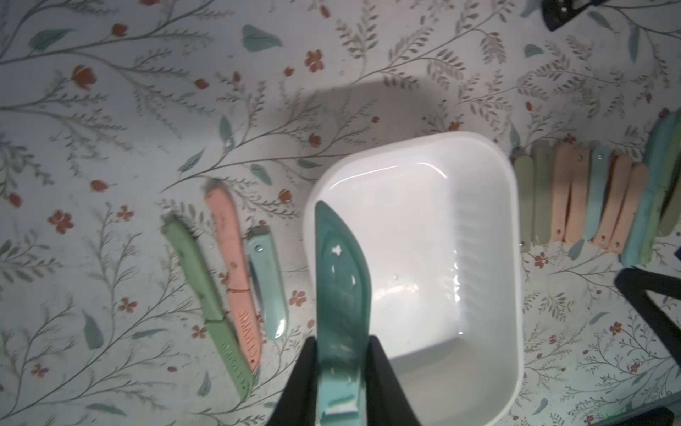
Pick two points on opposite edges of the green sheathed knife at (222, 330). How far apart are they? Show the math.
True size ≈ 17.0 cm
Edge pixels: (170, 220), (251, 391)
Size in pixels = √((251 - 170)² + (391 - 220)²) = 189 px
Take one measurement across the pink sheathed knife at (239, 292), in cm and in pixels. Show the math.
True size ≈ 16.4 cm
Edge pixels: (216, 187), (256, 369)
Size in pixels = √((256 - 216)² + (369 - 187)²) = 186 px
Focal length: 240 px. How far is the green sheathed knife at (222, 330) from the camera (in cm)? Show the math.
Distance = focal length · true size / size in pixels = 240 · 17.0 / 189 = 21.6 cm
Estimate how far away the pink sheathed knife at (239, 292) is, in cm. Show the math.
Distance = focal length · true size / size in pixels = 240 · 16.4 / 186 = 21.2 cm
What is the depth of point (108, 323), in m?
0.205
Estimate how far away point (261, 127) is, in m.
0.201
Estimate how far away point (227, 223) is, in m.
0.198
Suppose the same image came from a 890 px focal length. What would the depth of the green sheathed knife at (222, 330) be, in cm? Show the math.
Distance = focal length · true size / size in pixels = 890 · 17.0 / 189 = 80.1 cm
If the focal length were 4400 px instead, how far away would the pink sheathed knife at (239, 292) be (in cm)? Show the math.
Distance = focal length · true size / size in pixels = 4400 · 16.4 / 186 = 388.0 cm
